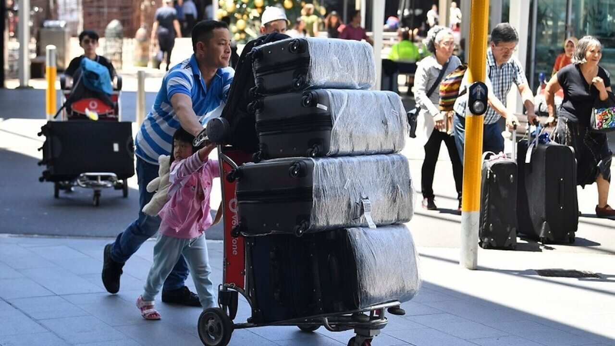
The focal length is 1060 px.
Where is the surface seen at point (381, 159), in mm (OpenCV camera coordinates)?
(353, -66, 5062)

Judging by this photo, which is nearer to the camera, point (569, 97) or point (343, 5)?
point (569, 97)

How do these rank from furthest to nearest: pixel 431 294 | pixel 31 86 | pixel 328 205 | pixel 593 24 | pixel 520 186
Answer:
pixel 31 86, pixel 593 24, pixel 520 186, pixel 431 294, pixel 328 205

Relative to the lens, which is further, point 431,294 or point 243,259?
point 431,294

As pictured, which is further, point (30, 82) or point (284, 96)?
point (30, 82)

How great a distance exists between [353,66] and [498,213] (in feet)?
13.1

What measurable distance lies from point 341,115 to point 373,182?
15.6 inches

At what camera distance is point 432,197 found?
34.8 ft

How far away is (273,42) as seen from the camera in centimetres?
495

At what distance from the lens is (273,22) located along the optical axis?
909 centimetres

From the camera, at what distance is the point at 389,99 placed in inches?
202

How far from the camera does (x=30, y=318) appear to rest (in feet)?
19.9

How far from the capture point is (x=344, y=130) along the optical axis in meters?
4.82

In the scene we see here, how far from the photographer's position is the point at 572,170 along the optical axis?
9.03 metres

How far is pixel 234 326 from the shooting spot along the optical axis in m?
5.34

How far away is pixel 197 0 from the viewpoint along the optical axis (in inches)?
1209

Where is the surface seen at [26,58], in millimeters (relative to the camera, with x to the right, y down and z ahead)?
(-6092, -2475, 22953)

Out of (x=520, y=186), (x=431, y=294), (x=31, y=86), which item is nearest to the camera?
(x=431, y=294)

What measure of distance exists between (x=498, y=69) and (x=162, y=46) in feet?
59.5

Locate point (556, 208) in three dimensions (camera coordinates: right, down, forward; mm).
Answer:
(2112, 299, 8969)

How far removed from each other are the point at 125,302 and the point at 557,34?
14055 millimetres

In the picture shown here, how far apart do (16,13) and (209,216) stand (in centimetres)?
1900

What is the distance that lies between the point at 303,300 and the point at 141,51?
2440 centimetres
